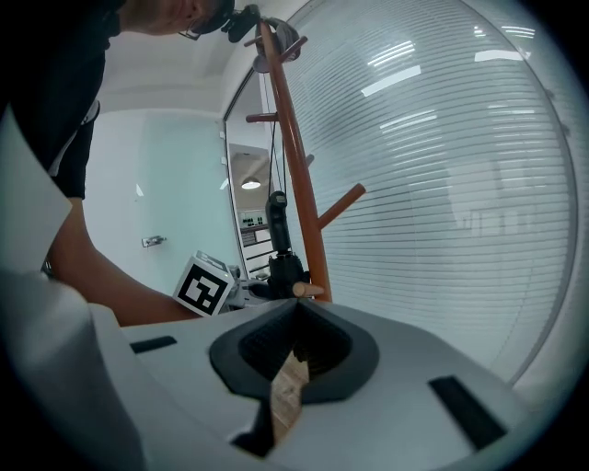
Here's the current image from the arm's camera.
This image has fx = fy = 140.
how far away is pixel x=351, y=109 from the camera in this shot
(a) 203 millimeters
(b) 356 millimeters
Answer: b
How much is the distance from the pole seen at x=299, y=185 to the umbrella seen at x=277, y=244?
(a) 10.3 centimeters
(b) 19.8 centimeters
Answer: a
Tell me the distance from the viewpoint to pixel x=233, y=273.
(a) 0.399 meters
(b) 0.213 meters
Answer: b
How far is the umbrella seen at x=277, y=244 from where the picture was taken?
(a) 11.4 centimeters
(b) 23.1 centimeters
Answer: b
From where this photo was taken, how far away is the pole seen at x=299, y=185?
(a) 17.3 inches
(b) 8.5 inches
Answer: b
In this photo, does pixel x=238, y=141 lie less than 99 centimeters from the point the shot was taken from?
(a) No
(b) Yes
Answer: a
